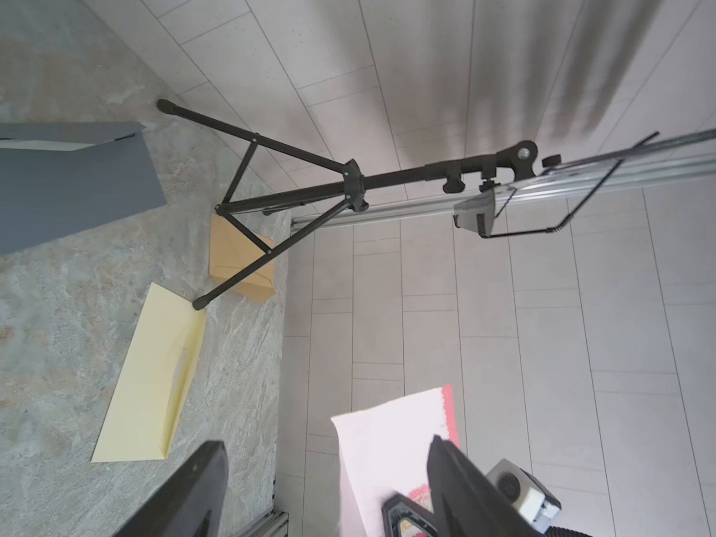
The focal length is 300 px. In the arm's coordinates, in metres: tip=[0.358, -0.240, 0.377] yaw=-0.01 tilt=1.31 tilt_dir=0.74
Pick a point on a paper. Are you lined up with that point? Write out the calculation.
Paper: at (393, 439)
Where the gripper would land if it went straight down: left of the image
Offset right in the image ≈ 0.151 m
Offset up in the image ≈ -0.028 m
Image right, in the arm's axes = (cos(yaw), sin(yaw)) = (cos(-0.01), sin(-0.01)) = (1.000, -0.010)
Image up, in the arm's axes = (-sin(yaw), cos(yaw)) = (0.010, 1.000)
Move = offset right × image right + offset up × image up = 0.151 × (1.000, -0.010) + (-0.028) × (0.010, 1.000) = (0.151, -0.030) m
Goal = tip + move = (0.358, -0.240) + (0.151, -0.030) = (0.509, -0.270) m
Distance to move = √(0.151² + (-0.030)²) = 0.154 m
Lined up (within 0.02 m)? 0.154 ≥ 0.02, so no
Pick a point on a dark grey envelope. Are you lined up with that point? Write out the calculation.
Dark grey envelope: at (47, 189)
Where the gripper would land if it went straight down: left of the image
Offset right in the image ≈ 0.076 m
Offset up in the image ≈ 0.195 m
Image right, in the arm's axes = (cos(yaw), sin(yaw)) = (cos(-0.01), sin(-0.01)) = (1.000, -0.010)
Image up, in the arm's axes = (-sin(yaw), cos(yaw)) = (0.010, 1.000)
Move = offset right × image right + offset up × image up = 0.076 × (1.000, -0.010) + 0.195 × (0.010, 1.000) = (0.078, 0.194) m
Goal = tip + move = (0.358, -0.240) + (0.078, 0.194) = (0.436, -0.046) m
Distance to move = √(0.078² + 0.194²) = 0.209 m
Lined up (within 0.02 m)? 0.209 ≥ 0.02, so no
